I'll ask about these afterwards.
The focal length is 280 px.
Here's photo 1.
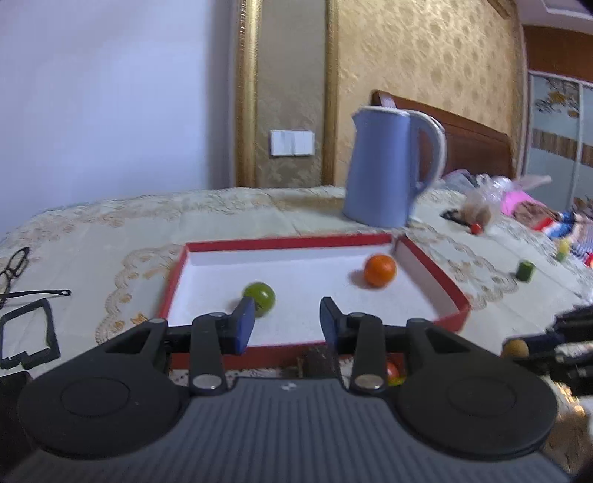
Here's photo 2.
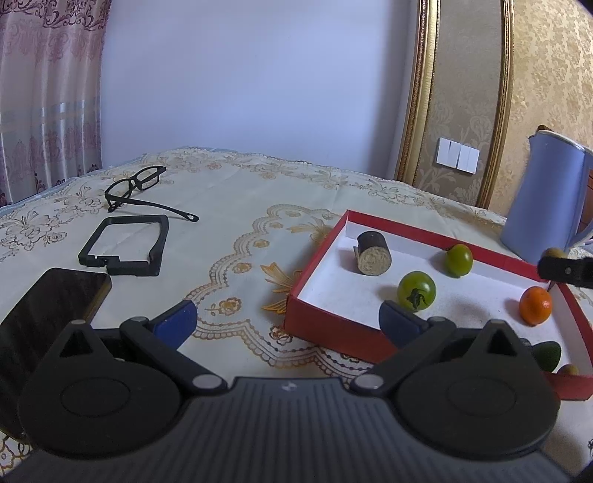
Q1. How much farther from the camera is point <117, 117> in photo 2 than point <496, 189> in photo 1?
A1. 43.9 centimetres

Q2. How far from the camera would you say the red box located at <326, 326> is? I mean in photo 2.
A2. 16.8 centimetres

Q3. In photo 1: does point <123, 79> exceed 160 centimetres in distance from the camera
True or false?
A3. False

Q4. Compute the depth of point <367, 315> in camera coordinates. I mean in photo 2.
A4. 21.0 centimetres

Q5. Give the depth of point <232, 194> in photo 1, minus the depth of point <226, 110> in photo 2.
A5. -22.1 centimetres

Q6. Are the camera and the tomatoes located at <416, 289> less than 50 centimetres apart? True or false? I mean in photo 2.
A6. True

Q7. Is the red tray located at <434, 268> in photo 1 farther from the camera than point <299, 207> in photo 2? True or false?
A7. False

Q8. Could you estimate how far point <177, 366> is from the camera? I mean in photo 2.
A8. 6.5 centimetres

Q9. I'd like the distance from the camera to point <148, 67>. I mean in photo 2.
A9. 83.3 centimetres

